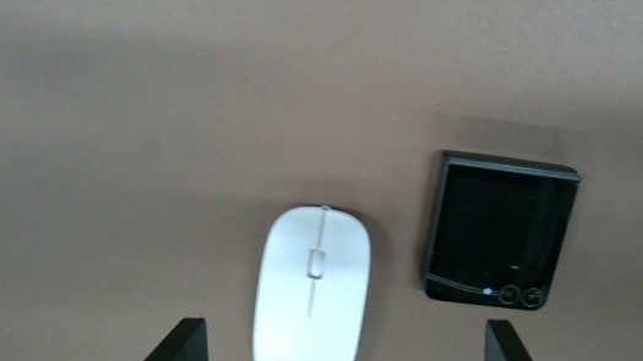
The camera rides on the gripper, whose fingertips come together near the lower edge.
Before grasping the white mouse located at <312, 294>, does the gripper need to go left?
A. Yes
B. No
A.
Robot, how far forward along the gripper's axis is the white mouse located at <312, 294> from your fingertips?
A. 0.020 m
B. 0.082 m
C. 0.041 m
B.
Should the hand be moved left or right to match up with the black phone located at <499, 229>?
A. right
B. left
A.
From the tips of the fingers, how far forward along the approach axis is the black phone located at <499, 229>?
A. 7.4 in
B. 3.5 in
B.
